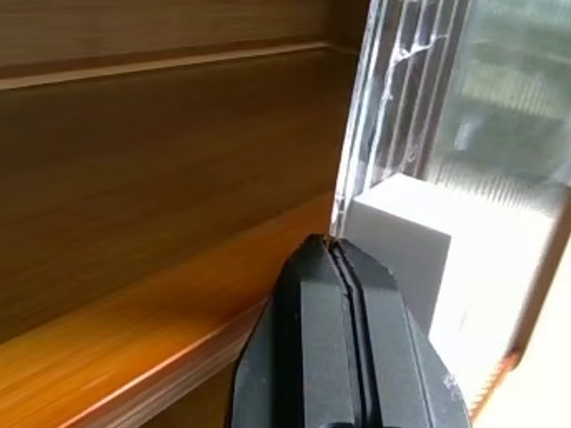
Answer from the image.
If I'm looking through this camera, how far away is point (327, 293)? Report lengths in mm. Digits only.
86
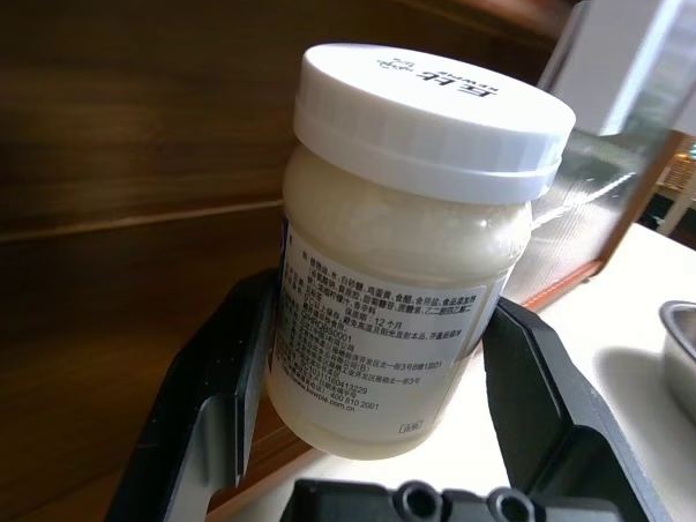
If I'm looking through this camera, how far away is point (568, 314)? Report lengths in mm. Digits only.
342
